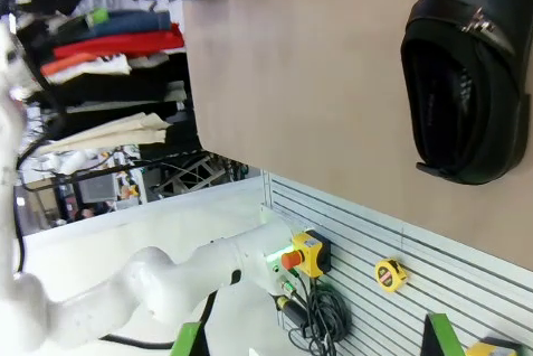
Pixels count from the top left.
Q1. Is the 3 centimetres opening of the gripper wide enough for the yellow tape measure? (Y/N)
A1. N

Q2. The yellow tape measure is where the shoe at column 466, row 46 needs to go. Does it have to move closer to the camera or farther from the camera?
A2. farther

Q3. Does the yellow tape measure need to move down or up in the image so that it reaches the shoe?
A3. up

